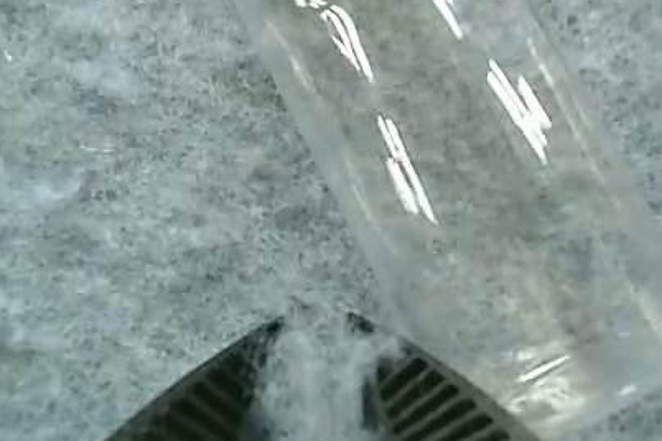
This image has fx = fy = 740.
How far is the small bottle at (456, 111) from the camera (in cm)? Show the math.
True size ≈ 5.0 cm
Endpoints: (329, 185), (556, 54)
Size in pixels = √((556 - 329)² + (185 - 54)²) = 262 px
Depth = focal length × true size / size in pixels = 740 × 5.0 / 262 = 14.1 cm
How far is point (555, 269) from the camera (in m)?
0.137
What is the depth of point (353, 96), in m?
0.142
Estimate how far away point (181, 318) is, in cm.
14.0
